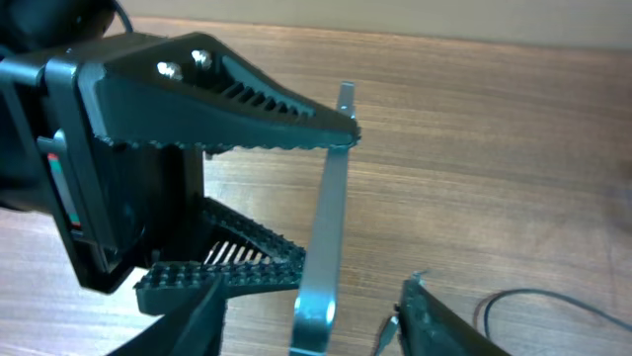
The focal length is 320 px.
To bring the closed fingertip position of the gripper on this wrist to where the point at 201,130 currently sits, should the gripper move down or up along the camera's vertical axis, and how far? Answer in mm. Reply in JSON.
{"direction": "up", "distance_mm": 49}

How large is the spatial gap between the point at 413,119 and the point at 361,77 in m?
0.101

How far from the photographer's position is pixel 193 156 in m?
0.159

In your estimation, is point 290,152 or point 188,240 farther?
point 290,152

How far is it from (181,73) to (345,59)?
0.427 metres

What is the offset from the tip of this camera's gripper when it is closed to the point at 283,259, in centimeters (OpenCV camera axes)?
(-1.4, 0.6, 6.4)

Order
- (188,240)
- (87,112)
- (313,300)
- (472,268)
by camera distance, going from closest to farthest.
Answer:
(313,300)
(87,112)
(188,240)
(472,268)

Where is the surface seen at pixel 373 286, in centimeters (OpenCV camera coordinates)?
(7.1, 12.7, 37.2)

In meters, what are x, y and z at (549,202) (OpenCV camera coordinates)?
(0.302, 0.032, 0.405)

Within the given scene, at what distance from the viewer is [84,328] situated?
0.362 metres

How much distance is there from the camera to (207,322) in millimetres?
78

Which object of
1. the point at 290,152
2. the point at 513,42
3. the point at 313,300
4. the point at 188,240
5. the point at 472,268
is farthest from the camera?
the point at 513,42

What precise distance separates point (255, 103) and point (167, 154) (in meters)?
0.053

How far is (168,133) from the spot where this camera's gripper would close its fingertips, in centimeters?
6.5

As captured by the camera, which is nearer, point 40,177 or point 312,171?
point 40,177

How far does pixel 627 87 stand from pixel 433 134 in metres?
0.306

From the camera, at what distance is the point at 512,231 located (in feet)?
1.286

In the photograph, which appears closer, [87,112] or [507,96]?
[87,112]

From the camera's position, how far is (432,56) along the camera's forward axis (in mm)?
497

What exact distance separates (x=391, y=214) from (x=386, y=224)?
0.016 m

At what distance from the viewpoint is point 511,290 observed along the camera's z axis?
367 mm

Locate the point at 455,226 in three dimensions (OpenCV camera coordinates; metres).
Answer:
(0.177, 0.062, 0.396)

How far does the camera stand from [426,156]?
0.433 m

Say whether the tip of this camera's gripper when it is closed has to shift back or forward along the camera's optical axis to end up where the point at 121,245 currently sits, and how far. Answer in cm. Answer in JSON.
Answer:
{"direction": "forward", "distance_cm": 2.7}

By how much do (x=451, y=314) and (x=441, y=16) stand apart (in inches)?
20.30

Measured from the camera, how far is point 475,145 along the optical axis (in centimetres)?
43.8

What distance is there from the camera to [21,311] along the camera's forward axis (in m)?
0.370
